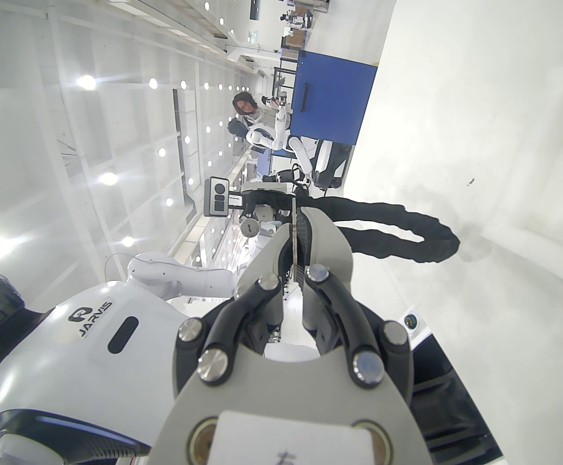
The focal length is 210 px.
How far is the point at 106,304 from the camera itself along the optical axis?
0.359 m

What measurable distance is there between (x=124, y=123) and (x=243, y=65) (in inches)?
173.48

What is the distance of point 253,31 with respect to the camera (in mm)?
5694

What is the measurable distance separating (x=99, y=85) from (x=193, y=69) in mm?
2774

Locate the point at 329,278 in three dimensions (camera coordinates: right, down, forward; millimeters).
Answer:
(17, 23, 86)

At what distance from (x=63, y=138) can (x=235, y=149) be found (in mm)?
4494

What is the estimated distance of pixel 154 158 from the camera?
4.151 meters

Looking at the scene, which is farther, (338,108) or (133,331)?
(338,108)

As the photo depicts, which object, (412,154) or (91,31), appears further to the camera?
(91,31)

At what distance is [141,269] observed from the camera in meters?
0.514

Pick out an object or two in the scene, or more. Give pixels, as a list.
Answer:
- key (294, 204)

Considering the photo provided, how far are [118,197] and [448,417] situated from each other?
454.1 centimetres

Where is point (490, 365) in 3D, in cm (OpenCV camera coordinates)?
(21.9, 15.6, 21.4)

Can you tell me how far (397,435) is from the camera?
0.044 meters

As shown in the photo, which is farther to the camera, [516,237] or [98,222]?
[98,222]

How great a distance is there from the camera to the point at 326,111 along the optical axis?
117.0 centimetres

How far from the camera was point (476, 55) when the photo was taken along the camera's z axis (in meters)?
0.286

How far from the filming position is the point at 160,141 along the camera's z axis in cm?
426.6
